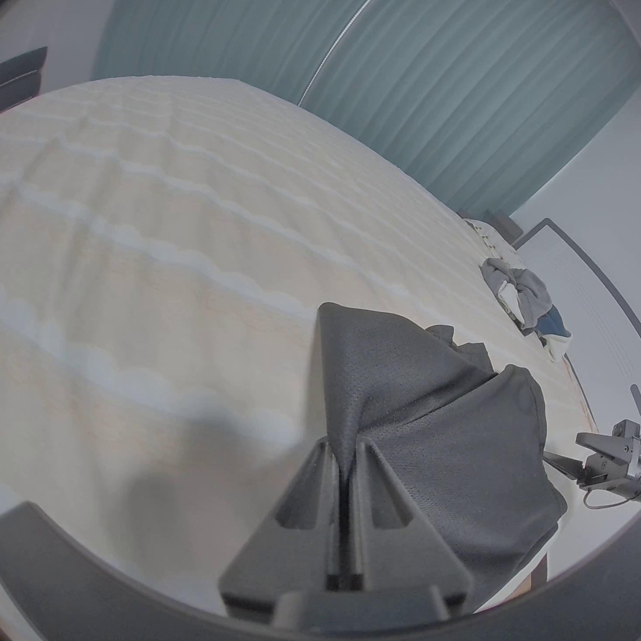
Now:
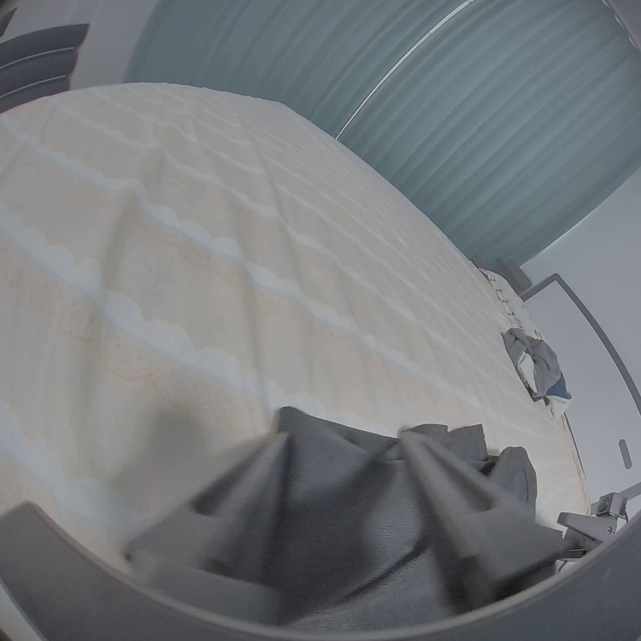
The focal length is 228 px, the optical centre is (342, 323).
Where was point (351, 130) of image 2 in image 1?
[312, 94]
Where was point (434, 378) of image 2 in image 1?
[325, 249]
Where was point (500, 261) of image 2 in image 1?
[488, 212]
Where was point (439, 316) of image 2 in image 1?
[365, 216]
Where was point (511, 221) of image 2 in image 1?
[493, 169]
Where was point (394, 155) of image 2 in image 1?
[360, 113]
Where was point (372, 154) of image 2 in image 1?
[336, 116]
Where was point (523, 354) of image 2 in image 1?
[504, 283]
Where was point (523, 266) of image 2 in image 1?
[512, 215]
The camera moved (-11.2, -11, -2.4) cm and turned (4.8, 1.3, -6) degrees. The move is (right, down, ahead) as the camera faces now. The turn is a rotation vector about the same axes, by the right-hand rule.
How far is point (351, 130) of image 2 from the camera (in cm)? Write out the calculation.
In image 1: (312, 94)
Lens distortion: too large to triangulate
Estimated depth ≈ 106.9 cm
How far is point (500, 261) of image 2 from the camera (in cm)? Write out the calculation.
In image 1: (488, 212)
Lens distortion: too large to triangulate
Estimated depth ≈ 163.9 cm
